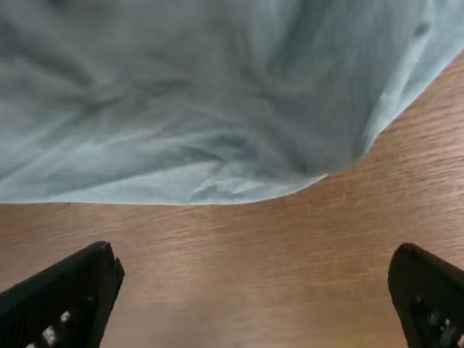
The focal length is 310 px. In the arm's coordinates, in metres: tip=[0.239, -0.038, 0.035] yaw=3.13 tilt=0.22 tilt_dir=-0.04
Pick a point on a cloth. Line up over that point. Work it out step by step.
Cloth: pixel (136, 101)
Where the gripper would land: (279, 203)
Gap right in the image ≈ -0.062 m
Gap up in the image ≈ 0.043 m
Image right, in the arm's axes = (cos(yaw), sin(yaw)) = (cos(3.13), sin(3.13)) = (-1.000, 0.012)
Image up, in the arm's axes = (-sin(yaw), cos(yaw)) = (-0.012, -1.000)
Move = gap right * image right + gap up * image up = -0.062 * (-1.000, 0.012) + 0.043 * (-0.012, -1.000) = (0.061, -0.044) m
Goal = tip + move = (0.239, -0.038) + (0.061, -0.044) = (0.300, -0.082) m
Length of the move = sqrt(0.061^2 + (-0.044)^2) = 0.075 m
Lined up already (within 0.02 m)? 0.075 >= 0.02, so no
